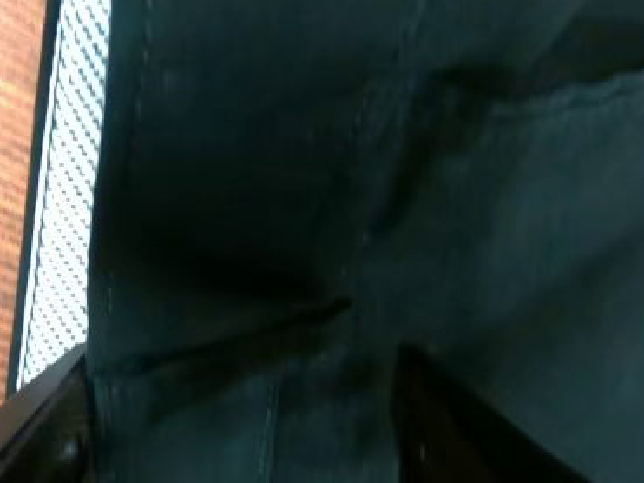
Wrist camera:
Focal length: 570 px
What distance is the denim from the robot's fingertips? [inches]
2.5in.
